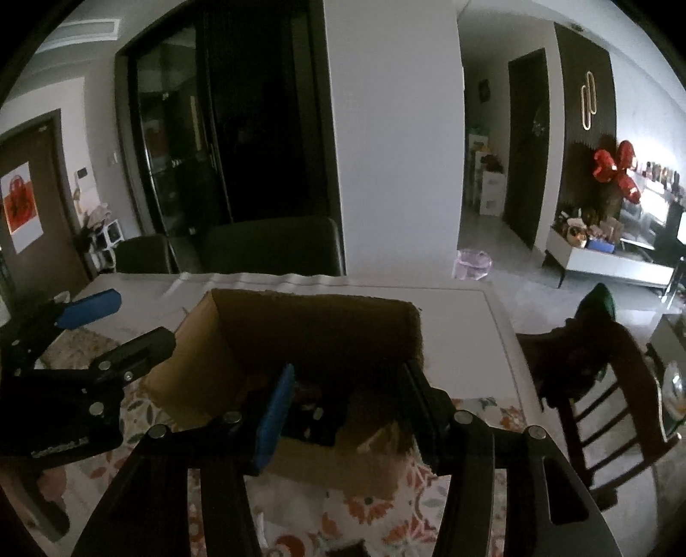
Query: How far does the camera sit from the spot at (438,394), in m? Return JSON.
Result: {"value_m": 0.09}
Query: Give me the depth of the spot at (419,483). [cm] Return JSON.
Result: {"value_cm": 22}
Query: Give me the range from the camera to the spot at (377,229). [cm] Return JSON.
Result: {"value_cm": 129}
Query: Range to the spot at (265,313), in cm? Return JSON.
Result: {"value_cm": 28}
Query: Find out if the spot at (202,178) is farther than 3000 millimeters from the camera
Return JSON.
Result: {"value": false}
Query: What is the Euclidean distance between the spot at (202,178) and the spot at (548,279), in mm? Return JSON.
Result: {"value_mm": 2675}
